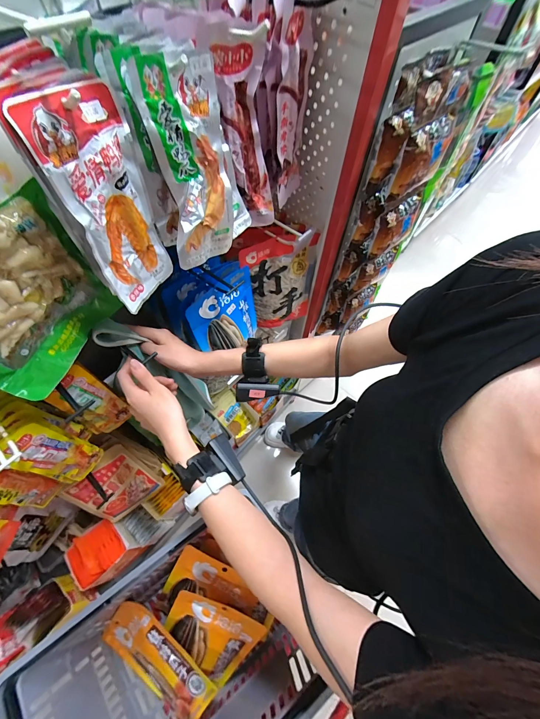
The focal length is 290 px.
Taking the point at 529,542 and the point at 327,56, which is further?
the point at 327,56

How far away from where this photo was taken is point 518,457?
167 mm

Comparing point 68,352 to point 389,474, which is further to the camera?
point 68,352

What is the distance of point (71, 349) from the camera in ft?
1.28

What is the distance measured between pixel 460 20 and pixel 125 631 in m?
1.14

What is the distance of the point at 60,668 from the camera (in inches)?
17.96

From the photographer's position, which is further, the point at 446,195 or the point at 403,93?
the point at 446,195

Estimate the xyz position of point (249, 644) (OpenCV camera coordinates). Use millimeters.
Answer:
(-35, 490, 494)

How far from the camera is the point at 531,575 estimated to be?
0.482 feet

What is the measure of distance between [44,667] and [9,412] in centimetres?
39.2

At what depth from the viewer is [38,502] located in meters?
0.54

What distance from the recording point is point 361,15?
35.9cm

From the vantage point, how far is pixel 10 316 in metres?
0.31

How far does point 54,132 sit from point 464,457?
15.20 inches

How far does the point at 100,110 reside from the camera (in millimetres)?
248

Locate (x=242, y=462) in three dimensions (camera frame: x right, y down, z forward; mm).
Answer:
(-124, 468, 1299)

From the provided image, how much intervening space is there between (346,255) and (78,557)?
1.02 meters

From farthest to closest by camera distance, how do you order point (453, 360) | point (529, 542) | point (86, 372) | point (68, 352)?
point (86, 372) → point (68, 352) → point (453, 360) → point (529, 542)

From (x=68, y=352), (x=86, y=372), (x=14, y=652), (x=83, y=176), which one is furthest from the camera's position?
(x=14, y=652)

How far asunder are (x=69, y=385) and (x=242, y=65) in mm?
498

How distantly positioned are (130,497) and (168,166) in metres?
0.81

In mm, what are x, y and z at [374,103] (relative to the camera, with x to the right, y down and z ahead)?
(151, -370, 414)

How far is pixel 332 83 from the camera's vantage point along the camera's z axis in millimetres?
421
